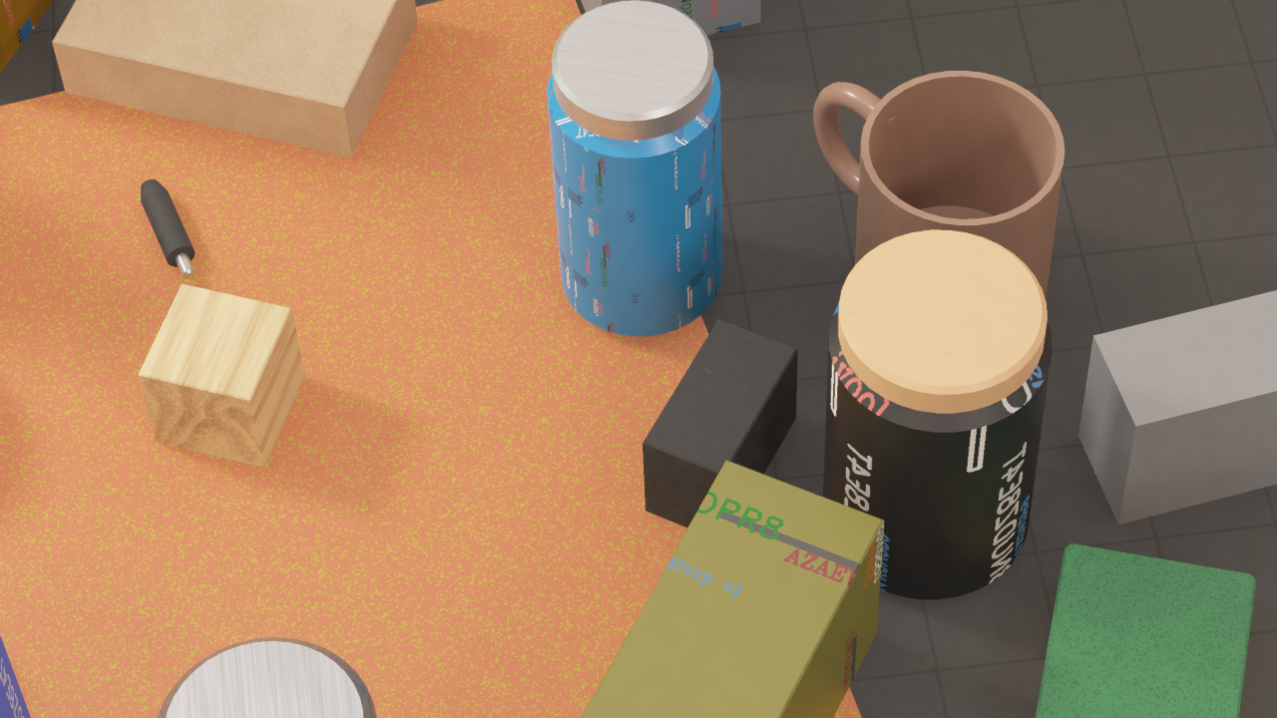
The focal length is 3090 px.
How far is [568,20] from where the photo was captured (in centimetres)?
135.1

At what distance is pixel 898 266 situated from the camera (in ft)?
3.592

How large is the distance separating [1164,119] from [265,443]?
40.5 cm

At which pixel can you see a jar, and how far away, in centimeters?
[637,168], 115.6 centimeters

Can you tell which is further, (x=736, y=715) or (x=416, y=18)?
(x=416, y=18)

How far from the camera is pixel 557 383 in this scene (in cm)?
123.5

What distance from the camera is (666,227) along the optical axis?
46.76 inches

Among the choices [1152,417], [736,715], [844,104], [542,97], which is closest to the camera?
[736,715]

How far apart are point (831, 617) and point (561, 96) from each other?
224mm

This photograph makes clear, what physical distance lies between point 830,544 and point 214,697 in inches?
8.80

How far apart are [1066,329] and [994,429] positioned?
0.574 feet

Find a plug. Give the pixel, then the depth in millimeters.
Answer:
(168, 227), 1272 millimeters

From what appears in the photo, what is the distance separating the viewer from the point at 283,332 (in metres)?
1.200

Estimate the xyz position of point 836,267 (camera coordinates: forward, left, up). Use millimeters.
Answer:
(1267, -81, 37)

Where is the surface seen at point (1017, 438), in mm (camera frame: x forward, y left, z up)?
(1097, -134, -28)

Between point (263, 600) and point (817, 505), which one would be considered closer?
point (817, 505)

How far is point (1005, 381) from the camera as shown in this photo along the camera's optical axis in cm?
106.7

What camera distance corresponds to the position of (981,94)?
1.222 metres

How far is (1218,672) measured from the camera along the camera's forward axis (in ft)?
3.659
